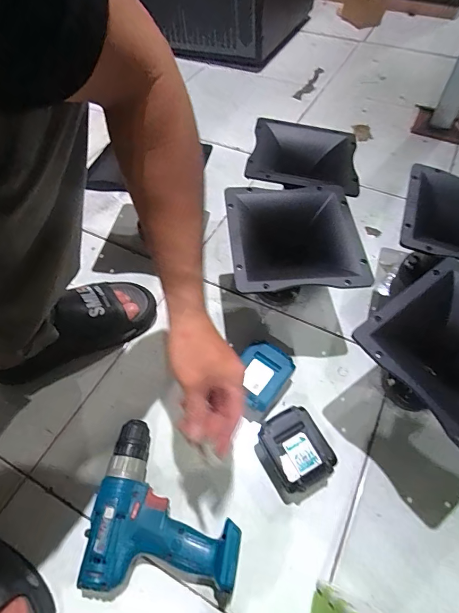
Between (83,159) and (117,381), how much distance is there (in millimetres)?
331

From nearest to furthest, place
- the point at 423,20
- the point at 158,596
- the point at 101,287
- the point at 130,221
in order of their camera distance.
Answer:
the point at 158,596 → the point at 101,287 → the point at 130,221 → the point at 423,20

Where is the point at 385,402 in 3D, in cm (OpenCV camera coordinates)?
(23.2, 14.2, 52.9)

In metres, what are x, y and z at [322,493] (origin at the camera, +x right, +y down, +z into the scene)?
(0.122, 0.246, 0.470)

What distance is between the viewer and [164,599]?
411 mm

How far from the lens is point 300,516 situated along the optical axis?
460 millimetres

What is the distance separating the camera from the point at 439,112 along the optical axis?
938 millimetres

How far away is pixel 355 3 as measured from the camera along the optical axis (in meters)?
1.428

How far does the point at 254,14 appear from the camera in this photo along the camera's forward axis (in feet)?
3.154

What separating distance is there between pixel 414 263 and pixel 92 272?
1.929 ft

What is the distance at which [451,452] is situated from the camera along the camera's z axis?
48.7 cm

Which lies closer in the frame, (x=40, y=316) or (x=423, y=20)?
(x=40, y=316)

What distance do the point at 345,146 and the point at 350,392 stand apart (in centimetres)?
45.0

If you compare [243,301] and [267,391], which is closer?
[267,391]

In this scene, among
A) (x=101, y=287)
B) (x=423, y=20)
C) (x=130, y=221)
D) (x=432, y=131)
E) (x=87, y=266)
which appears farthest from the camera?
(x=423, y=20)

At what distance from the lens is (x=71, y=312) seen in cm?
53.8

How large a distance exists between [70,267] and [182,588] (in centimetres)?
40.1

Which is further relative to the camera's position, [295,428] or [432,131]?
[432,131]

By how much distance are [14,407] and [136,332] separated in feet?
0.692

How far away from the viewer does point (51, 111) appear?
255 millimetres

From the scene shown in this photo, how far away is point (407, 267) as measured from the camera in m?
0.635

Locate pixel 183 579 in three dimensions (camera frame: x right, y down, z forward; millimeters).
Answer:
(-54, 321, 421)

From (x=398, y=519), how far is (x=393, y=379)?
0.577ft
